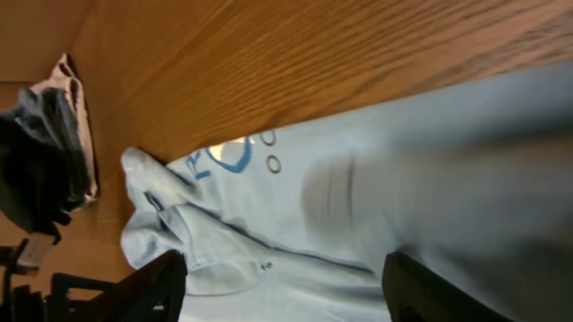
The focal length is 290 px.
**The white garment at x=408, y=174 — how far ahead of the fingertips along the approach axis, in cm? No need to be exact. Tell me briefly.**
Approx. 6 centimeters.

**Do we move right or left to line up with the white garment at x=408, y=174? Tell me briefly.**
Hmm, right.

